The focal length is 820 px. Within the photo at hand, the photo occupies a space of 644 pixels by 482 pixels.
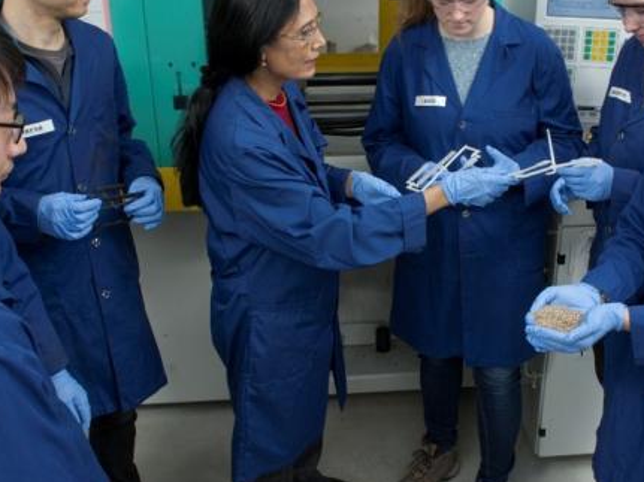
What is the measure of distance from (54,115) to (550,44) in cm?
109

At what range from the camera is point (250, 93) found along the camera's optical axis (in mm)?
1607

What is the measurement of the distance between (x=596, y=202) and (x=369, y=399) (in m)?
1.21

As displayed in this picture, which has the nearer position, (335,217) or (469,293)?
(335,217)

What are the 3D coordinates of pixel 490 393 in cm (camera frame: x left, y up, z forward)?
(-42, -38, 201)

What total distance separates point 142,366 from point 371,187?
0.68 meters

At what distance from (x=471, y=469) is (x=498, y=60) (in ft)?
3.99

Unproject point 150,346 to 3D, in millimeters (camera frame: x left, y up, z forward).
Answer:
(403, -250, 1994)

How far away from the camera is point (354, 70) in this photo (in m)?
2.88

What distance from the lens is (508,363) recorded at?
6.46ft

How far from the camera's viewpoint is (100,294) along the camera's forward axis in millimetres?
1871

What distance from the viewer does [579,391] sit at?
87.5 inches

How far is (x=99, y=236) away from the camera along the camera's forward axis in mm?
1843

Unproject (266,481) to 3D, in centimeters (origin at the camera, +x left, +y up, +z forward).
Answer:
(12, -55, 193)

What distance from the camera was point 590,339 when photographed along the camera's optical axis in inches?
54.5

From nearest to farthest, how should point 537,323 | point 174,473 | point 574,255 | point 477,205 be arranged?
point 537,323 → point 477,205 → point 574,255 → point 174,473

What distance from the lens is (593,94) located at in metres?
2.03

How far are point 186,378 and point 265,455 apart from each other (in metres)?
0.84

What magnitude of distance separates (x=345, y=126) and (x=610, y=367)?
1.13 meters

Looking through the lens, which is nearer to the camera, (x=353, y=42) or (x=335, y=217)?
(x=335, y=217)

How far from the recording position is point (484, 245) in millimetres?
1878

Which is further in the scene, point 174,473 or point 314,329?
point 174,473

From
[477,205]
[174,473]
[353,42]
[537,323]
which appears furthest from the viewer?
[353,42]
